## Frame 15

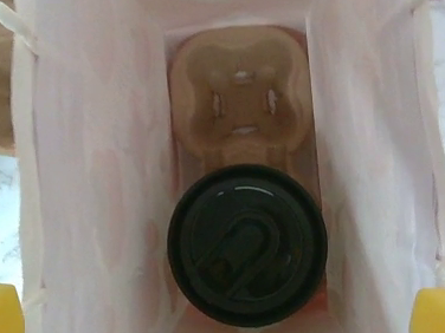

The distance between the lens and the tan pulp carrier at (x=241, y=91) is 15.2 inches.
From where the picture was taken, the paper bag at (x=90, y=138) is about 7.3 inches away.
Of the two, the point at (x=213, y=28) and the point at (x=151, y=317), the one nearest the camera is the point at (x=151, y=317).
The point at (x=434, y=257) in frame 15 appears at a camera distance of 5.1 inches.
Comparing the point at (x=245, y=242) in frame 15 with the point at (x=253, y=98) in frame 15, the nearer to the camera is the point at (x=245, y=242) in frame 15.
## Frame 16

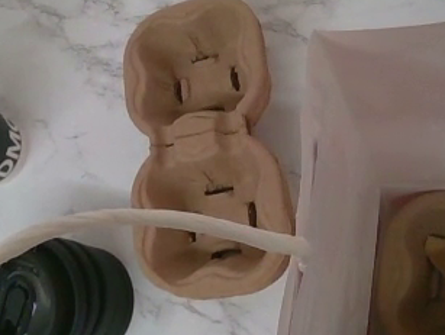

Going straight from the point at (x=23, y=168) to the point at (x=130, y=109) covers 6.2 inches.
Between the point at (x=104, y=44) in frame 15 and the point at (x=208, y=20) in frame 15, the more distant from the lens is the point at (x=208, y=20) in frame 15.
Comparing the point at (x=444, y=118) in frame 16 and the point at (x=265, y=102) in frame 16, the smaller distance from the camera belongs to the point at (x=444, y=118) in frame 16.
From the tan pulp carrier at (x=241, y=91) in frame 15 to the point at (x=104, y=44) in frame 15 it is 7.5 inches.
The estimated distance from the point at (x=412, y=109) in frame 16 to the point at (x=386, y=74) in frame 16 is 1.4 inches.
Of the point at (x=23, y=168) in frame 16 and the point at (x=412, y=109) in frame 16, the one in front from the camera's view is the point at (x=412, y=109) in frame 16.
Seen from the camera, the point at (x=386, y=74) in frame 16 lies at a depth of 7.4 inches.
